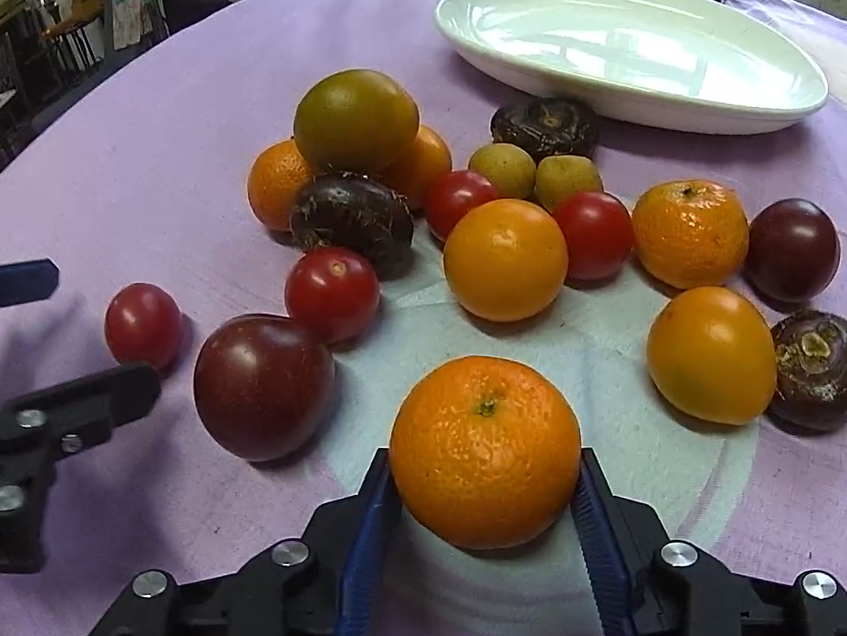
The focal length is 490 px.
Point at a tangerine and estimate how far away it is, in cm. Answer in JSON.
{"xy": [486, 440], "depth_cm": 9.5}
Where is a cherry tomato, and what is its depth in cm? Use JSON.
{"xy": [332, 286], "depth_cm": 13.5}
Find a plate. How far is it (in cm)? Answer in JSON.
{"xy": [649, 53], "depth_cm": 27.5}
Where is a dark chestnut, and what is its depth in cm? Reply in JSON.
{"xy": [825, 383], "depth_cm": 11.9}
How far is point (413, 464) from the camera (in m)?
0.098
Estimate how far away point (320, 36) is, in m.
0.306
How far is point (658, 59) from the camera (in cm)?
27.1
